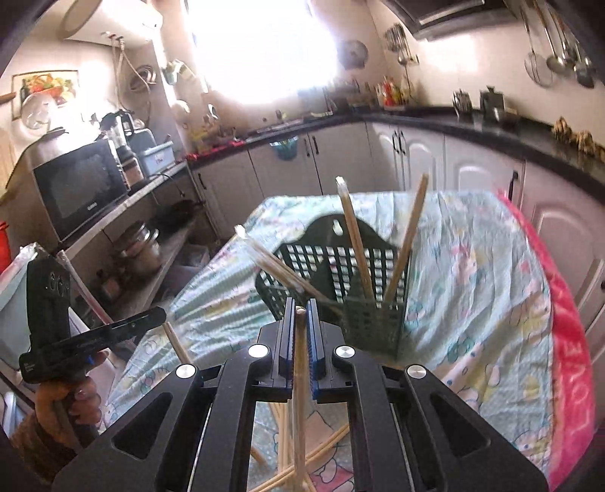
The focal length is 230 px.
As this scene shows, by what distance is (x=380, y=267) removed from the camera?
10.71 inches

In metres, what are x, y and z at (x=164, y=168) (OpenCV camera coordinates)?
(-0.838, -0.490, 1.198)

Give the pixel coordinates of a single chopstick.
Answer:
(300, 379)

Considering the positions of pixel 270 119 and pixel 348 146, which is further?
pixel 270 119

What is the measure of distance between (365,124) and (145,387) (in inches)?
67.40

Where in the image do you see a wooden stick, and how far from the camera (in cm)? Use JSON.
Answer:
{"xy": [176, 343], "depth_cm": 20.6}

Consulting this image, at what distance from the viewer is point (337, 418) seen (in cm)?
21.1

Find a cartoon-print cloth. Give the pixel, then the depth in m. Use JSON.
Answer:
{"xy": [473, 288], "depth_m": 0.291}

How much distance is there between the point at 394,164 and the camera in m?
1.231

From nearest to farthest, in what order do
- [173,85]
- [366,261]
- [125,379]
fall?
[366,261], [125,379], [173,85]

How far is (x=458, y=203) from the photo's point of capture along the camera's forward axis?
0.488m

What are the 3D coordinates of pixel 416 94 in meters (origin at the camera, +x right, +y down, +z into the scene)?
(0.915, -1.220, 1.369)

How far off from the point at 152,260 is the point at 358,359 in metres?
1.051

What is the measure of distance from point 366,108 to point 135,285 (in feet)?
6.298

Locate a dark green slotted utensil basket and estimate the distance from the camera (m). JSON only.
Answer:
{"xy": [333, 261], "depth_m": 0.303}

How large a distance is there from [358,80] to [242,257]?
1.949 meters

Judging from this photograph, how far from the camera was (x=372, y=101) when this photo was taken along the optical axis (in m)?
1.654

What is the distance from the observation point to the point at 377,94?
1.554 metres

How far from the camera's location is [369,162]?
5.079 ft

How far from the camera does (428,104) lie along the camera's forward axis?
1305 millimetres

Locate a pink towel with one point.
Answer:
[567, 341]

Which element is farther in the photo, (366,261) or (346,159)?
(346,159)
